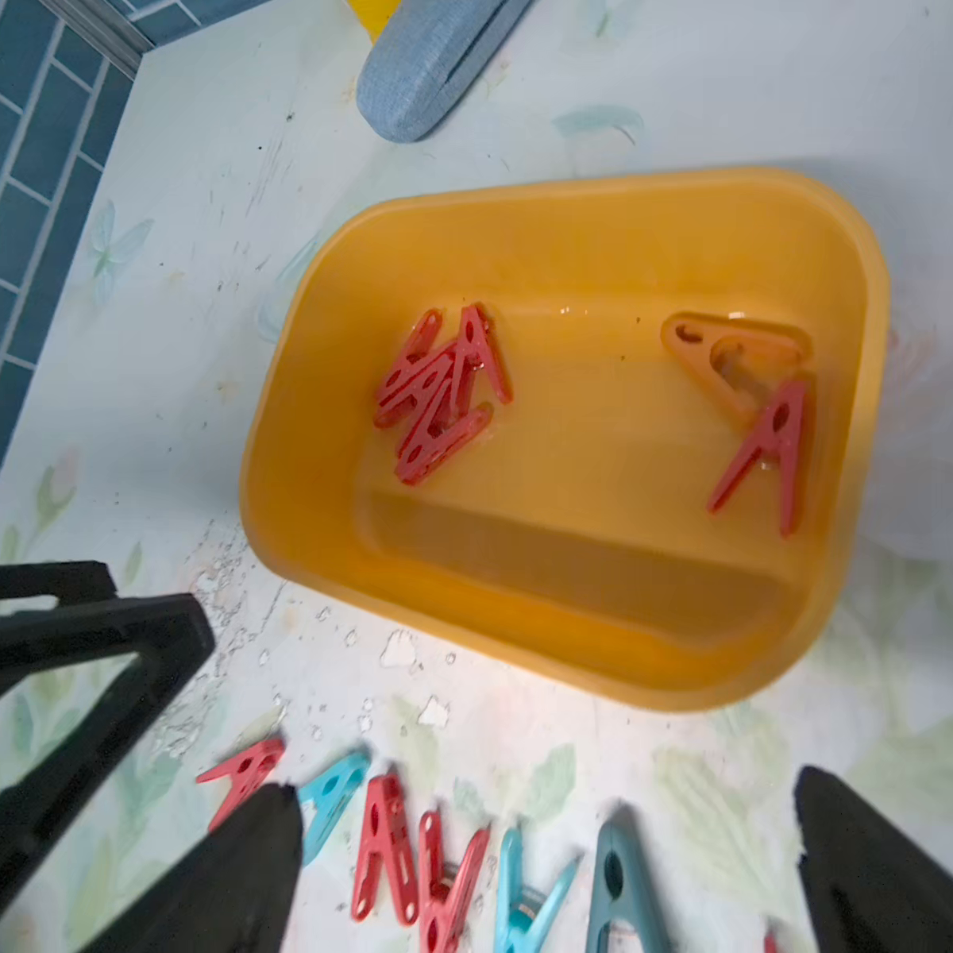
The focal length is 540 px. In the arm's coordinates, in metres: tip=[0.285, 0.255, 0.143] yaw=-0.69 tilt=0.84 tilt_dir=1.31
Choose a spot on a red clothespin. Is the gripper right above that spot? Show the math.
Red clothespin: pixel (247, 769)
Spot straight below the gripper: (674, 724)
Error right in the image ≈ -0.220 m
Error up in the image ≈ -0.031 m
Image right, in the arm's axes = (cos(yaw), sin(yaw)) = (cos(-0.69), sin(-0.69)) = (0.771, -0.637)
Image up, in the arm's axes = (-sin(yaw), cos(yaw)) = (0.637, 0.771)
Move = error right × image right + error up × image up = -0.220 × (0.771, -0.637) + (-0.031) × (0.637, 0.771) = (-0.189, 0.116) m
Target = tip + move = (0.285, 0.255) + (-0.189, 0.116) = (0.096, 0.371) m
Length of the move = √((-0.189)² + 0.116²) = 0.222 m
Lined up (within 0.02 m)? 0.222 ≥ 0.02, so no
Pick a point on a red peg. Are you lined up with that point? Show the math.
Red peg: pixel (442, 898)
Spot straight below the gripper: (674, 724)
Error right in the image ≈ -0.100 m
Error up in the image ≈ -0.069 m
Image right, in the arm's axes = (cos(yaw), sin(yaw)) = (cos(-0.69), sin(-0.69)) = (0.771, -0.637)
Image up, in the arm's axes = (-sin(yaw), cos(yaw)) = (0.637, 0.771)
Move = error right × image right + error up × image up = -0.100 × (0.771, -0.637) + (-0.069) × (0.637, 0.771) = (-0.121, 0.011) m
Target = tip + move = (0.285, 0.255) + (-0.121, 0.011) = (0.164, 0.266) m
Length of the move = √((-0.121)² + 0.011²) = 0.121 m
Lined up (within 0.02 m)? 0.121 ≥ 0.02, so no
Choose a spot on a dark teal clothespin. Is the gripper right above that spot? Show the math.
Dark teal clothespin: pixel (623, 885)
Spot straight below the gripper: (674, 724)
Error right in the image ≈ -0.021 m
Error up in the image ≈ -0.053 m
Image right, in the arm's axes = (cos(yaw), sin(yaw)) = (cos(-0.69), sin(-0.69)) = (0.771, -0.637)
Image up, in the arm's axes = (-sin(yaw), cos(yaw)) = (0.637, 0.771)
Move = error right × image right + error up × image up = -0.021 × (0.771, -0.637) + (-0.053) × (0.637, 0.771) = (-0.050, -0.027) m
Target = tip + move = (0.285, 0.255) + (-0.050, -0.027) = (0.235, 0.228) m
Length of the move = √((-0.050)² + (-0.027)²) = 0.057 m
Lined up (within 0.02 m)? 0.057 ≥ 0.02, so no
